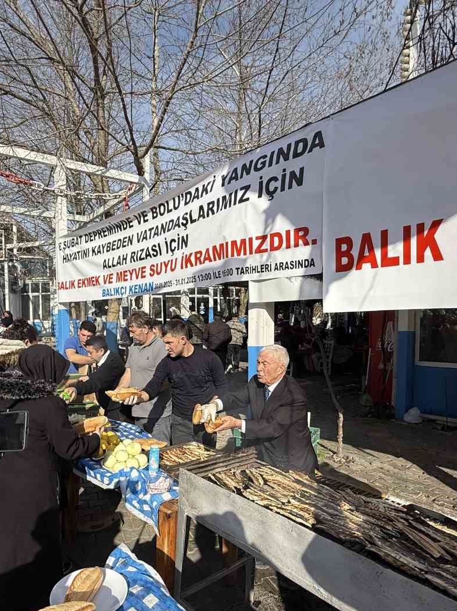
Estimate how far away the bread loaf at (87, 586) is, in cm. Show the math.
Opposite edges: (64, 602), (102, 569)
Actual span ~ 21.6 cm
Span in pixels = sqrt((102 - 64)**2 + (602 - 569)**2) = 50 px
Focal length ~ 420 px
Distance = focal length * actual span / span in pixels = 420 * 21.6 / 50 = 181.4 cm
